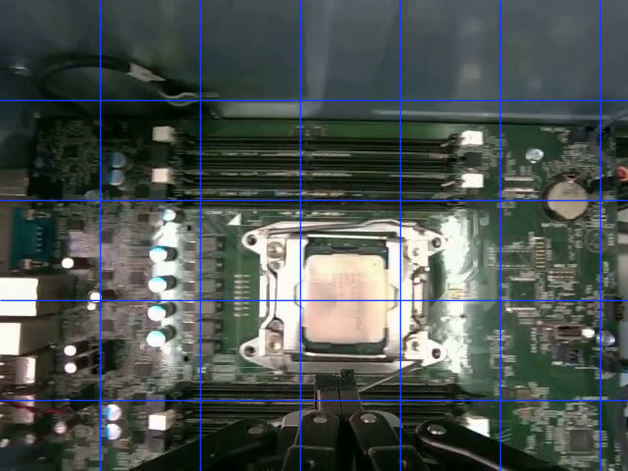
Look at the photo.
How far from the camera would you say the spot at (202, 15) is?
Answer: about 12.3cm
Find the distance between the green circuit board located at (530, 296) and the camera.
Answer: about 19.9cm
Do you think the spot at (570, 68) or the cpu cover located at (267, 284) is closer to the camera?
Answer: the spot at (570, 68)
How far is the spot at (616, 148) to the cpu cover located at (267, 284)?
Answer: about 20.9cm
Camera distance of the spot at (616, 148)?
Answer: about 21.7cm
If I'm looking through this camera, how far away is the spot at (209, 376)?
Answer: about 19.5cm
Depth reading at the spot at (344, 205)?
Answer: about 19.8cm
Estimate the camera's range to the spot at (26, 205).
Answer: about 19.2cm
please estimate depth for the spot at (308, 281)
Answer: about 19.0cm
